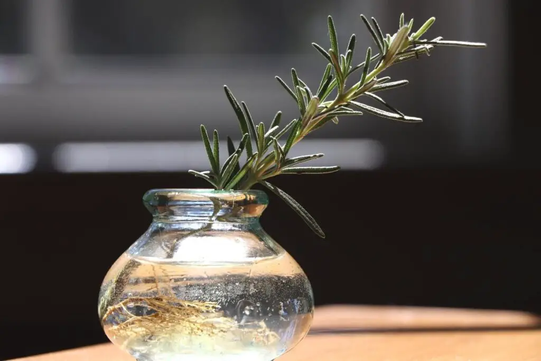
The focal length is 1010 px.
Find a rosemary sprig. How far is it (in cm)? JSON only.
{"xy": [319, 111], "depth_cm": 36.8}
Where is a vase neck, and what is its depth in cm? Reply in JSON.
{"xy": [205, 205], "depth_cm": 34.0}
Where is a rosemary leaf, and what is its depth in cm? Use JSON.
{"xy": [453, 43], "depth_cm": 36.2}
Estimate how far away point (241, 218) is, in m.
0.347
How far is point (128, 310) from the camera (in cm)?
33.6
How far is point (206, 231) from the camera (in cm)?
34.3
